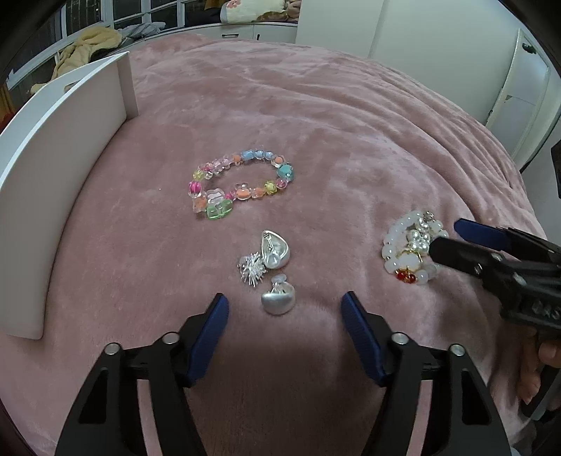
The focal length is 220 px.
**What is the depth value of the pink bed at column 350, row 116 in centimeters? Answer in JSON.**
{"estimate_cm": 21.6}

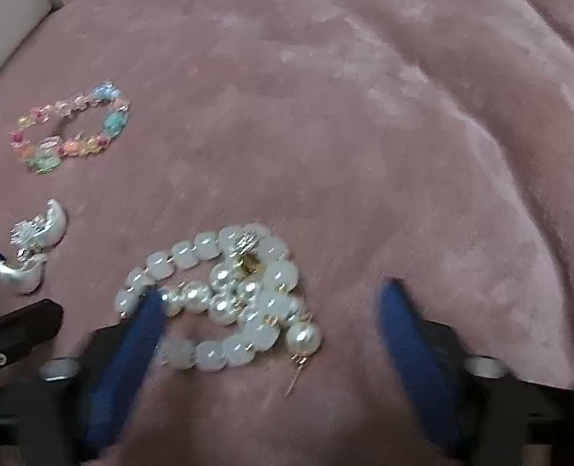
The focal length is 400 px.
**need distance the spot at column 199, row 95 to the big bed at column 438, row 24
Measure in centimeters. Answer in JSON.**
{"estimate_cm": 12.4}

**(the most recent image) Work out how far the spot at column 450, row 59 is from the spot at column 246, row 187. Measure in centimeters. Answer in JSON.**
{"estimate_cm": 10.8}

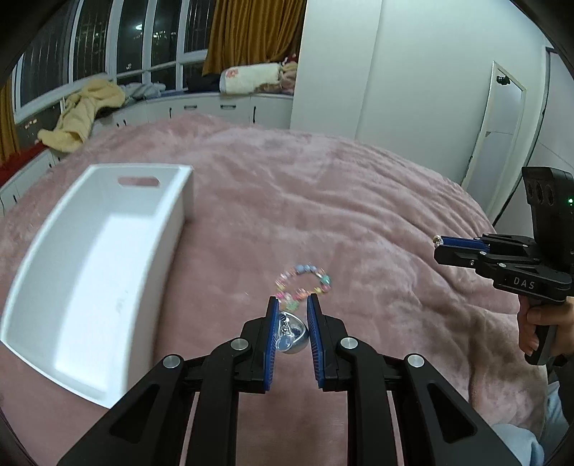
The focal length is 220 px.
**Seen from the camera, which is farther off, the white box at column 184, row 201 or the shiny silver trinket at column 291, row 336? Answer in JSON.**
{"estimate": "white box"}

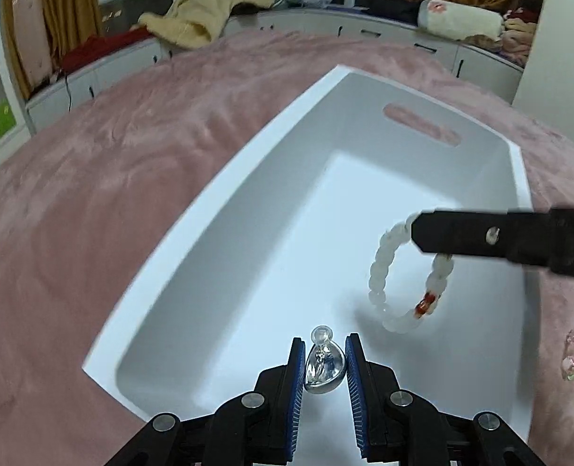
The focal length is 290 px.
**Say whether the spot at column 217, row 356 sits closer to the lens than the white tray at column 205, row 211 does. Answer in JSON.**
{"estimate": false}

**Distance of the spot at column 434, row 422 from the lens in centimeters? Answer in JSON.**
{"estimate_cm": 5.7}

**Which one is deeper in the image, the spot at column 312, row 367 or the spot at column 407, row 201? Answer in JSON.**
{"estimate": "spot at column 407, row 201"}

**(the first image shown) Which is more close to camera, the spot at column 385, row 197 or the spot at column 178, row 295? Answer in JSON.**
{"estimate": "spot at column 178, row 295"}

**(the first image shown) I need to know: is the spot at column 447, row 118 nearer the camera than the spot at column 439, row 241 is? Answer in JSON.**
{"estimate": false}

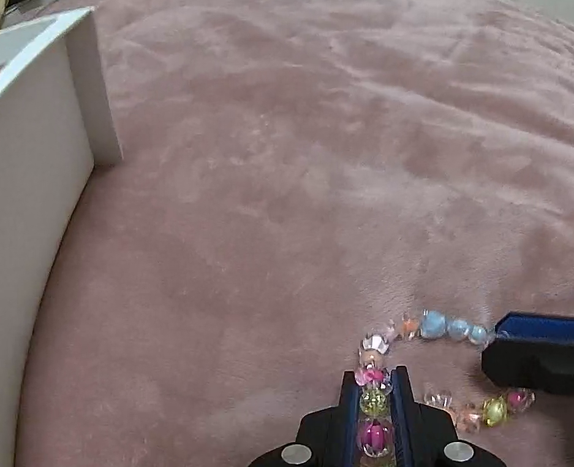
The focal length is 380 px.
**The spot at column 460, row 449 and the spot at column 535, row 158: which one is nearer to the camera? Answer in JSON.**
{"estimate": "spot at column 460, row 449"}

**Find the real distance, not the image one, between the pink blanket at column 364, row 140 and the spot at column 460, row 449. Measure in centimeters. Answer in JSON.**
{"estimate_cm": 16.9}

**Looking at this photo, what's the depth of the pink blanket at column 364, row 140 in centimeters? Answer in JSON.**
{"estimate_cm": 20.2}

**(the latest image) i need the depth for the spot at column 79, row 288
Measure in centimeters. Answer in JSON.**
{"estimate_cm": 15.2}

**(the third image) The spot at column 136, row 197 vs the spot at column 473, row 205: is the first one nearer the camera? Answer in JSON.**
{"estimate": true}

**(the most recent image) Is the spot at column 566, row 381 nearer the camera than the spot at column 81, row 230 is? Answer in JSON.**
{"estimate": true}

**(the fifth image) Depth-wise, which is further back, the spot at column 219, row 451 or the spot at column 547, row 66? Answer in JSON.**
{"estimate": "spot at column 547, row 66"}

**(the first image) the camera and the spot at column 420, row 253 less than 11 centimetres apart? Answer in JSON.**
{"estimate": false}

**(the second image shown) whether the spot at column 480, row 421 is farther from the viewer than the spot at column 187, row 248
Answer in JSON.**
{"estimate": false}

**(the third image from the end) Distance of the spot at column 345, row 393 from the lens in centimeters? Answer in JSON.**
{"estimate_cm": 18.0}

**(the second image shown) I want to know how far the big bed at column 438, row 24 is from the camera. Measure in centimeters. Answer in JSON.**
{"estimate_cm": 16.8}

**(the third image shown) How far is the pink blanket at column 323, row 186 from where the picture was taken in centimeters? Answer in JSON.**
{"estimate_cm": 44.4}

